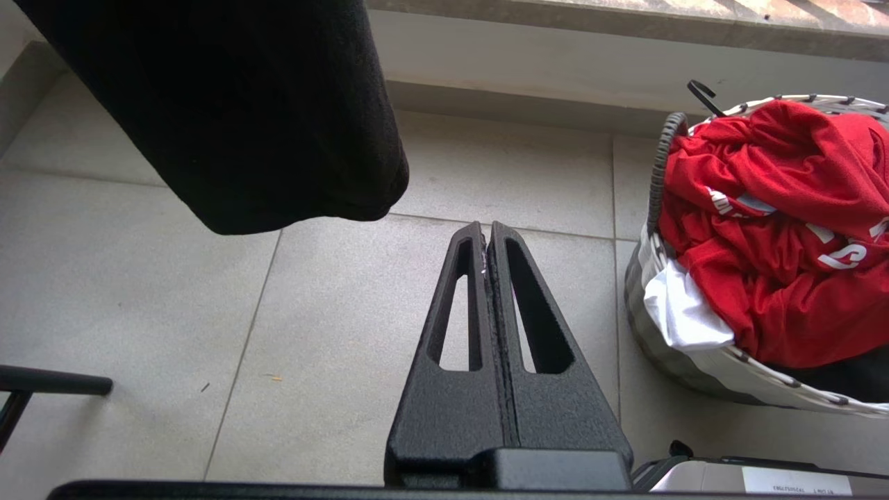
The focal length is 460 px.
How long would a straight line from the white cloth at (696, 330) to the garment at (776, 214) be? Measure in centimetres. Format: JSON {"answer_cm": 11.7}
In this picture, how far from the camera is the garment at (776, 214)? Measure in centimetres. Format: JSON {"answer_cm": 37.5}
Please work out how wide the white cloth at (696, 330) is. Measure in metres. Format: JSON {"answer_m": 0.047}
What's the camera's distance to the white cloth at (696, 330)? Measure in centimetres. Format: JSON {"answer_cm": 39.1}
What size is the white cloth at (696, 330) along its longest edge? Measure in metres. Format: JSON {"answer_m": 0.077}
